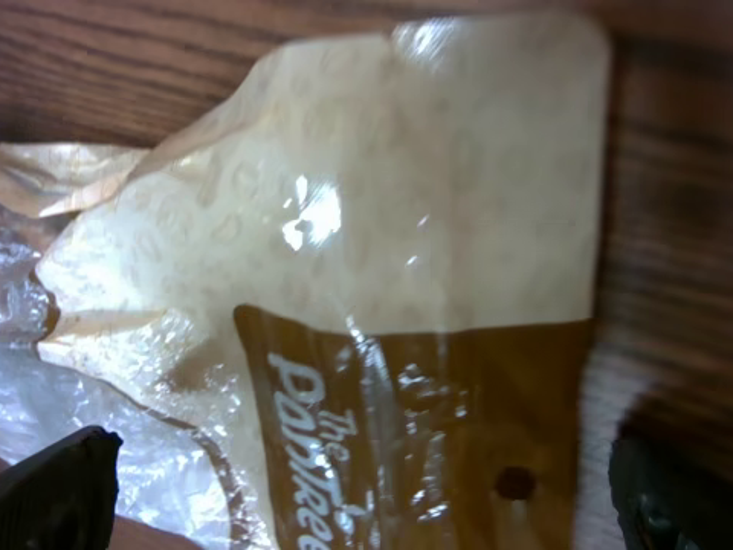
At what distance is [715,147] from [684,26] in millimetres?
18

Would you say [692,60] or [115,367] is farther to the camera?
[115,367]

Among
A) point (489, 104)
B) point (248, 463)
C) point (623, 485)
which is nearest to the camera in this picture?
point (489, 104)

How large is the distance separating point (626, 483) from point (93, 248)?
109mm

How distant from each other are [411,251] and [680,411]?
0.059 metres

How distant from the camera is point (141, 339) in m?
0.102

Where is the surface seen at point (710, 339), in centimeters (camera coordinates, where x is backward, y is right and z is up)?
(-8.1, 5.7, -1.1)

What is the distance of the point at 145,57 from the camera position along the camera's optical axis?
11.6 centimetres

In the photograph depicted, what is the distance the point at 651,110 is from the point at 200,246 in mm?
74

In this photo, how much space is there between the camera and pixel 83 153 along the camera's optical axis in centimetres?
12.8

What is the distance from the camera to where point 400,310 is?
0.075 m

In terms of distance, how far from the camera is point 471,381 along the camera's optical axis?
3.09 inches

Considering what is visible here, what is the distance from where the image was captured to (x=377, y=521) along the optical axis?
0.312 feet

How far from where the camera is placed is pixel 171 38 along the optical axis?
0.365 ft

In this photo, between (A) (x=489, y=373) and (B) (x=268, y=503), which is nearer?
(A) (x=489, y=373)

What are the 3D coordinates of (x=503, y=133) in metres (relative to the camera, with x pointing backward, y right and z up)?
(-0.067, 0.019, 0.019)

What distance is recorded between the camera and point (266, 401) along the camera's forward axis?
3.82 inches

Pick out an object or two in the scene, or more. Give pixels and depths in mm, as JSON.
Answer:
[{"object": "bag", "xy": [396, 229], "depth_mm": 72}]
